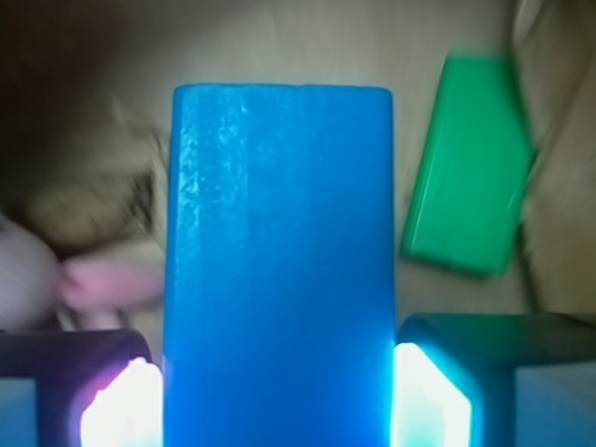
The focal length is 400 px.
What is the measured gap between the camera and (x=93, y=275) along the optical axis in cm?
11.4

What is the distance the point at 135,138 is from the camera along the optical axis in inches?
5.12

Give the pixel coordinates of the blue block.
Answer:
(281, 282)

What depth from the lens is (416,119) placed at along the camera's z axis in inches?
5.26

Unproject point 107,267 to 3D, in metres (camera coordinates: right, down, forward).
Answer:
(-0.060, 0.014, 0.120)

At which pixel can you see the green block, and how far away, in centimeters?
(469, 166), 11.7 centimeters

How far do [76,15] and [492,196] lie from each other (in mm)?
138

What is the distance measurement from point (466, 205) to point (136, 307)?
0.335 ft

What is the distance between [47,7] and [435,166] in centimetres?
12.8

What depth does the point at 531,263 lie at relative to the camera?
12.8 centimetres

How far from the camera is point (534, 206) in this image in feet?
0.420

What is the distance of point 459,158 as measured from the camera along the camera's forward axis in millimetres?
118

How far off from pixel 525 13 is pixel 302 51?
6.7cm

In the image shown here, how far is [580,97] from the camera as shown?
13.0 centimetres

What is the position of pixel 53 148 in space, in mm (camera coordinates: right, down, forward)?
(-84, -26, 129)

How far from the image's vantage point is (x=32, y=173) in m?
0.127
